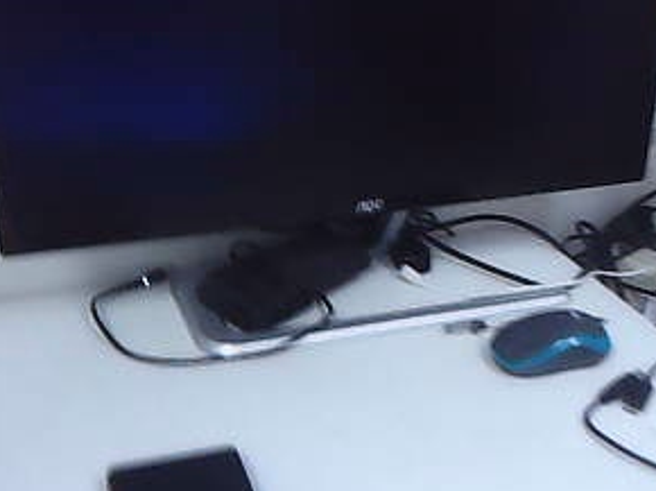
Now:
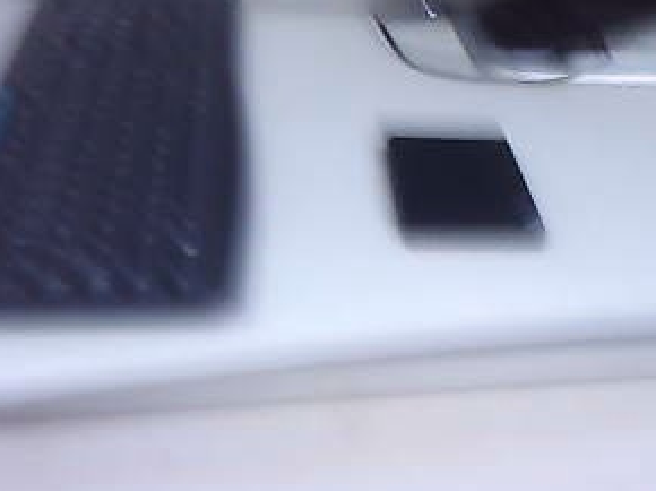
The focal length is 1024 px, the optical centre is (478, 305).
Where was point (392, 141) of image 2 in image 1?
[115, 479]
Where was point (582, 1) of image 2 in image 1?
[297, 254]
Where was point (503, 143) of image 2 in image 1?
[232, 454]
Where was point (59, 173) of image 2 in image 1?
out of view
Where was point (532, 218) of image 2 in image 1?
out of view
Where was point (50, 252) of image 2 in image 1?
out of view
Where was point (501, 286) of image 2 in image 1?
out of view
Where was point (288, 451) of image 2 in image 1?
out of view
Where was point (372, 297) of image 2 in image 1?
out of view
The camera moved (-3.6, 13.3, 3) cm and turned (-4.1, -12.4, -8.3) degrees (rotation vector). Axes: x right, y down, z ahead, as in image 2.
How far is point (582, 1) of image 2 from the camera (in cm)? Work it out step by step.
Match in image 1: (297, 254)
Lens distortion: small
Without the rotation = (297, 254) rotated by (4.1, 12.4, 8.3) degrees = (534, 172)
Disparity in y = 172 - 1 = 171 px
Pixels from centre = 172 - 305 = -133 px
Depth = (focal length * move down - pixels from centre * move ahead) / disparity = (1024 * 13.3 - (-133) * 3) / 171 = (13619.2 - (-399)) / 171 = 14018.2 / 171 = 82.0 cm
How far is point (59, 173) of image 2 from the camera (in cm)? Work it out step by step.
Match in image 1: out of view, so can't triangulate
Depth ≈ 52.9 cm
